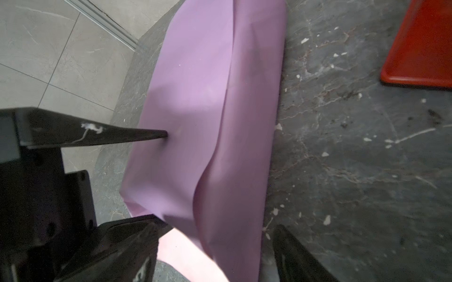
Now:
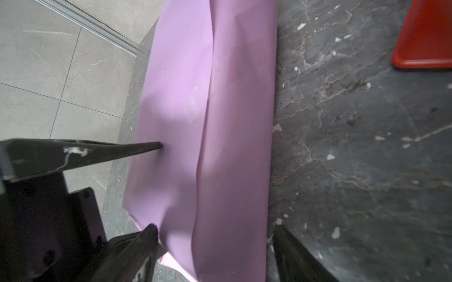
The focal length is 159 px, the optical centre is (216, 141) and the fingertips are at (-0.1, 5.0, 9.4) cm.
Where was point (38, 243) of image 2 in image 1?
[44, 213]
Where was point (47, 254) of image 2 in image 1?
[49, 225]
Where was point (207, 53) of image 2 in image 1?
[226, 49]
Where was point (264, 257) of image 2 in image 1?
[259, 244]
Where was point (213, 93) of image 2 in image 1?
[231, 84]
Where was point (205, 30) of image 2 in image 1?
[225, 30]
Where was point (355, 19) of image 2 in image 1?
[351, 40]
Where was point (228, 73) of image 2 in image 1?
[244, 70]
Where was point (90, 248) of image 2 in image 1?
[83, 229]
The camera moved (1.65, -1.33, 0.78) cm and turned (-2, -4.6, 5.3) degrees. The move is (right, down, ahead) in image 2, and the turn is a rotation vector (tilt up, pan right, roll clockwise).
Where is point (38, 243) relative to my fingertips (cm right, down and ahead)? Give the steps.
Same point in image 1: (44, 213)
Lens distortion: small
Corrected for the turn = (44, 213) rotated by (2, 4.6, -5.3) degrees = (78, 215)
Parallax in x = 78 − 38 = 40 px
Pixels from centre = 78 − 216 = -138 px
Depth = (focal length × move right − pixels from centre × move ahead) / parallax = (159 × 1.65 − (-138) × 0.78) / 40 = (262.35 − (-107.64)) / 40 = 369.99 / 40 = 9.2 cm
Right of the camera ≈ -10.3 cm
Down from the camera ≈ 5.6 cm
Offset = (right, down, depth) − fingertips = (-10.3, 5.6, 9.2) − (-0.1, 5.0, 9.4) = (-10.2, 0.6, -0.2) cm
Would the fingertips close on that exact spot? no
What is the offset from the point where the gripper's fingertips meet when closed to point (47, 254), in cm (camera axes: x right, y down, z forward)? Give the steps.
Same point in image 1: (49, 225)
Lens distortion: small
Corrected for the turn = (49, 225) rotated by (2, 4.6, -5.3) degrees = (84, 225)
Parallax in x = 84 − 47 = 37 px
Pixels from centre = 84 − 216 = -132 px
Depth = (focal length × move right − pixels from centre × move ahead) / parallax = (159 × 1.65 − (-132) × 0.78) / 37 = (262.35 − (-102.96)) / 37 = 365.31 / 37 = 9.9 cm
Right of the camera ≈ -10.6 cm
Down from the camera ≈ 6.6 cm
Offset = (right, down, depth) − fingertips = (-10.6, 6.6, 9.9) − (-0.1, 5.0, 9.4) = (-10.5, 1.6, 0.5) cm
Would the fingertips close on that exact spot? no
